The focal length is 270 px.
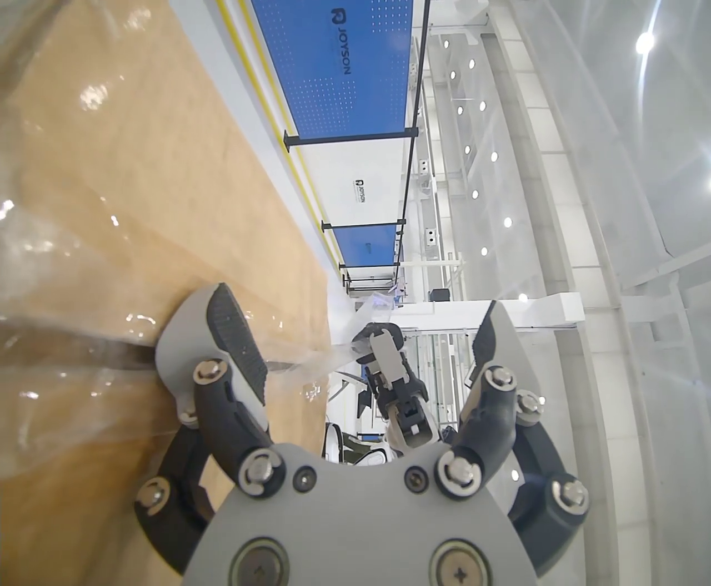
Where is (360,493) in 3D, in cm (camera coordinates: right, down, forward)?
(0.0, 4.3, 5.5)

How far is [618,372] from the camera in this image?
4250 mm

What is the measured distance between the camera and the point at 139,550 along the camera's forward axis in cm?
7.1

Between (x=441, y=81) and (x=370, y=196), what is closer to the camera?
(x=370, y=196)

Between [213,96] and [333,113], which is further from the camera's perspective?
[333,113]

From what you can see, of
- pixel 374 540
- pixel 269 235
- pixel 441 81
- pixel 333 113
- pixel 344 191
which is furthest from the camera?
pixel 441 81

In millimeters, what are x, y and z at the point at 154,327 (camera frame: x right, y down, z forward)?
(-66, 11, 82)

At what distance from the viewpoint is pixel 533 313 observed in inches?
200.23

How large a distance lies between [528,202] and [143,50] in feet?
22.161

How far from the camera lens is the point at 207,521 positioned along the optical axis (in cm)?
6.5

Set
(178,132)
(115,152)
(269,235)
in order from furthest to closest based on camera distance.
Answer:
1. (269,235)
2. (178,132)
3. (115,152)

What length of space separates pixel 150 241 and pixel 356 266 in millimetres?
4296

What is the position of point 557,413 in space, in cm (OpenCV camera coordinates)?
(385.1, 240.0, 507.7)

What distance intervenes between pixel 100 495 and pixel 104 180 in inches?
3.33

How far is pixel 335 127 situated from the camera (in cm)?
217.7

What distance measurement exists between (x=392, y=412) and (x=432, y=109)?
9386mm

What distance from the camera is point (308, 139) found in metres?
2.310

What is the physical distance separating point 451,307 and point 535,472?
5915 millimetres

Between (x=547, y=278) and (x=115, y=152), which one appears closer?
(x=115, y=152)

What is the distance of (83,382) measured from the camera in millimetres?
62

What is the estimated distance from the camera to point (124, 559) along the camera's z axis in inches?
2.62

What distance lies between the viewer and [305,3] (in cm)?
140.0
